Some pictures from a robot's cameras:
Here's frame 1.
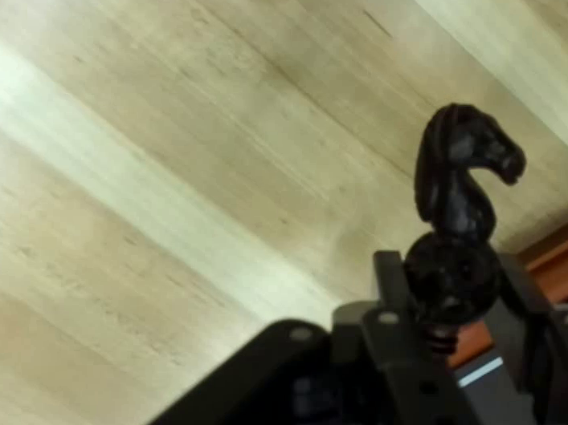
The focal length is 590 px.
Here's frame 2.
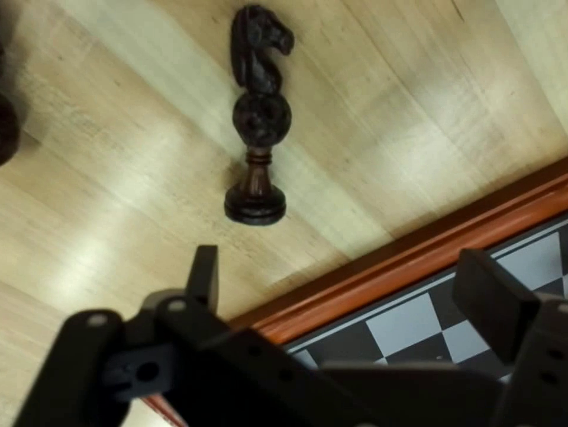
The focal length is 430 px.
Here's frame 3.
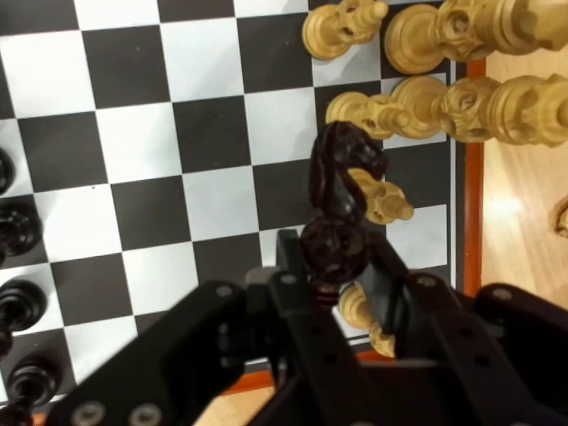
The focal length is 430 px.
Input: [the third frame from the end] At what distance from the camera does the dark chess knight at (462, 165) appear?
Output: 15.7 centimetres or so.
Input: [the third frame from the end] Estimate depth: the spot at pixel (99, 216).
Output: Close to 23.0 centimetres.
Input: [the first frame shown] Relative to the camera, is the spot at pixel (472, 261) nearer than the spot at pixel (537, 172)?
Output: yes
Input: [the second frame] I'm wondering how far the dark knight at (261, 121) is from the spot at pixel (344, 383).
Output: Around 11.6 centimetres, point to point.
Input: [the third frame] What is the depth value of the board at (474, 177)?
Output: Estimated at 28.2 centimetres.
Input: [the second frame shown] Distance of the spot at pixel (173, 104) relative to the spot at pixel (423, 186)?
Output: It's about 13.9 centimetres.
